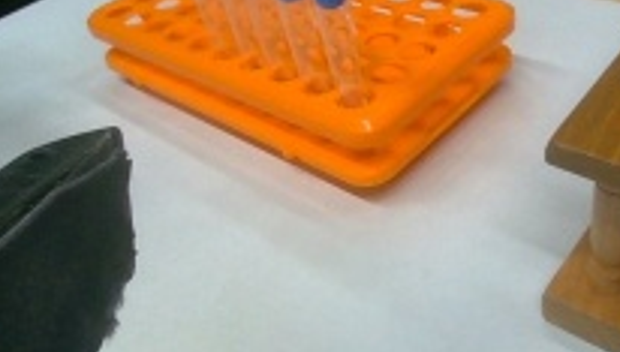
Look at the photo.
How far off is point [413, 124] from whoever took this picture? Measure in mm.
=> about 302 millimetres
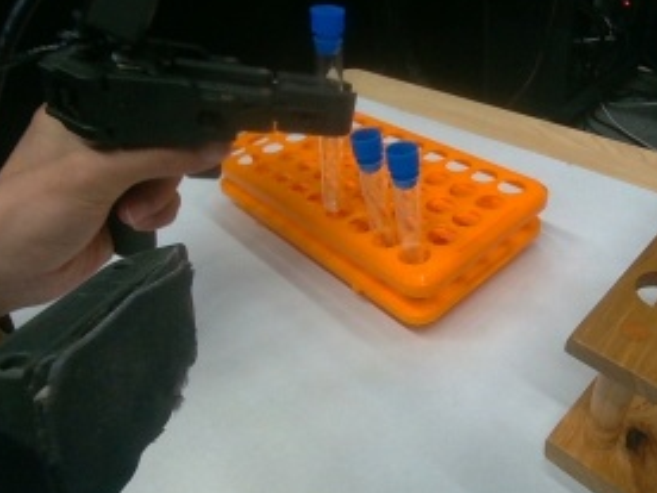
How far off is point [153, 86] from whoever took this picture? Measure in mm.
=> about 225 millimetres
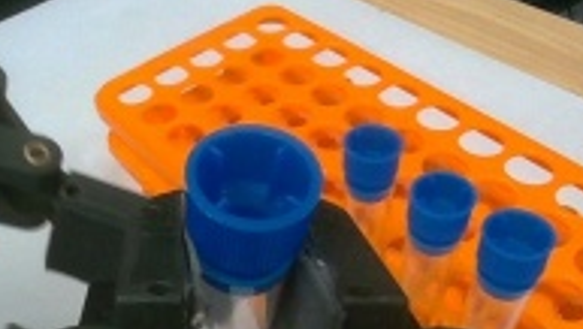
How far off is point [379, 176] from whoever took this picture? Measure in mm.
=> about 191 millimetres
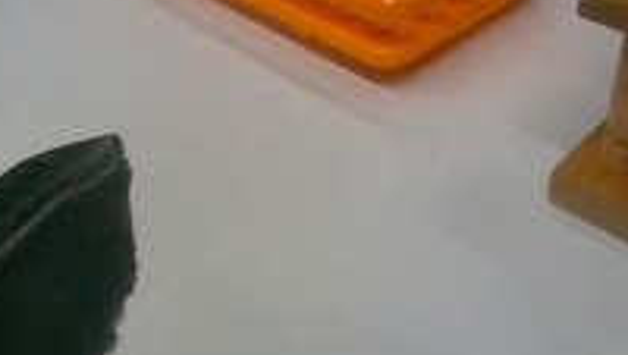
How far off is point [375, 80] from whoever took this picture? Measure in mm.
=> about 312 millimetres
